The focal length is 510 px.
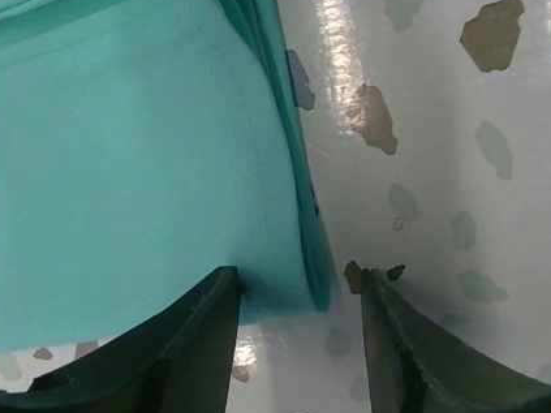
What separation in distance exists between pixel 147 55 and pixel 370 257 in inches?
3.62

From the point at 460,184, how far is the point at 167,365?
91 mm

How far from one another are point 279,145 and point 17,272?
0.12 metres

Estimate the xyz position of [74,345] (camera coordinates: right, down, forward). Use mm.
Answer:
(-73, 51, 195)

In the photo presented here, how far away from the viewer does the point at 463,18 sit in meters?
0.13

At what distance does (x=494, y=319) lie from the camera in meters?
0.14

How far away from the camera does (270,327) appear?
0.543ft

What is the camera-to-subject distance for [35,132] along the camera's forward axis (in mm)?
181

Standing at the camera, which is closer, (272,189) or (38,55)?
(272,189)

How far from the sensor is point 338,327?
0.16 meters

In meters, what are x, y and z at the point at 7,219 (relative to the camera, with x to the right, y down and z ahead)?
(-0.096, 0.005, 0.193)

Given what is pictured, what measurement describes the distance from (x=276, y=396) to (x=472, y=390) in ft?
0.38

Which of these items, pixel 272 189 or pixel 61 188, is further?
pixel 61 188

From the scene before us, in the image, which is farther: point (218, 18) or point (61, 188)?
point (61, 188)

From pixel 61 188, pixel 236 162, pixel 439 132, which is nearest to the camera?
pixel 439 132

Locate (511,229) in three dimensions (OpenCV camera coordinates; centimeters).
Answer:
(6.5, 0.6, 13.3)

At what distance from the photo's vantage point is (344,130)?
0.14 metres

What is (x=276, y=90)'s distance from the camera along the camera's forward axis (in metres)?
0.15

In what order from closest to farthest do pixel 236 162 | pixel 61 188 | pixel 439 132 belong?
pixel 439 132 < pixel 236 162 < pixel 61 188

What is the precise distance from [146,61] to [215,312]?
86 mm

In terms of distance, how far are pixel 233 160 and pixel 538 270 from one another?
0.09 meters

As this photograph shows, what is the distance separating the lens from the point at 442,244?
0.14m

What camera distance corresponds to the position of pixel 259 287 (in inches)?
6.33
